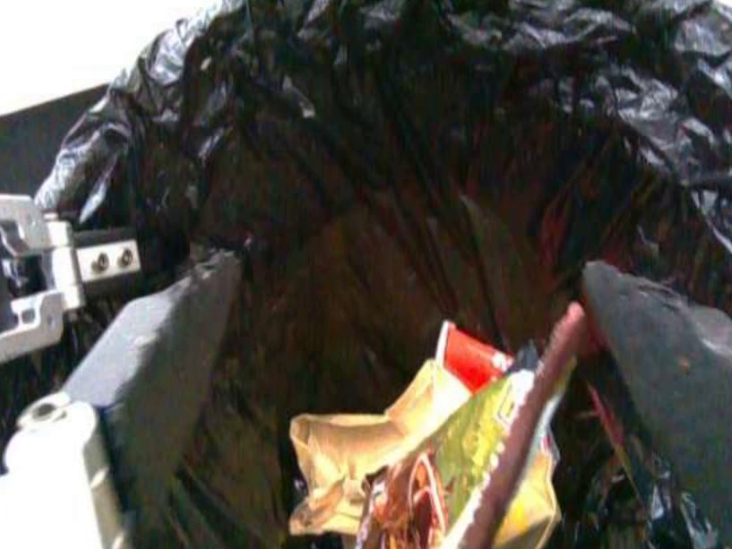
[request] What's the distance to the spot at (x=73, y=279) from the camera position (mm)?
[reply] 163 mm
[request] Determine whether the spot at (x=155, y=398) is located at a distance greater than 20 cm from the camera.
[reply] nope
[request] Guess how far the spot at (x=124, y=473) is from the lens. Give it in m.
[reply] 0.075 m
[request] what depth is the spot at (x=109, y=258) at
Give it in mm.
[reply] 179 mm
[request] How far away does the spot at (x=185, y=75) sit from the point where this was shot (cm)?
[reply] 20.7 cm
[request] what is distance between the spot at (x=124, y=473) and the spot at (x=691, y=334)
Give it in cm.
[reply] 10.8 cm
